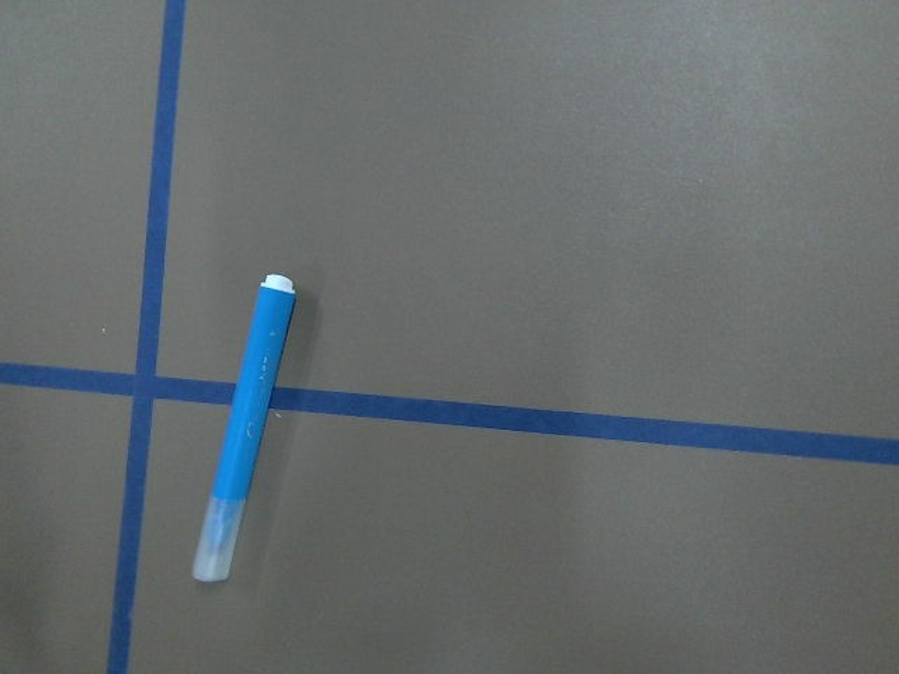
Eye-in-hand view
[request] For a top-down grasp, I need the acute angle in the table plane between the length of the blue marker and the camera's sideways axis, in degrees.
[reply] 76
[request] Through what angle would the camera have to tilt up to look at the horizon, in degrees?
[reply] 82
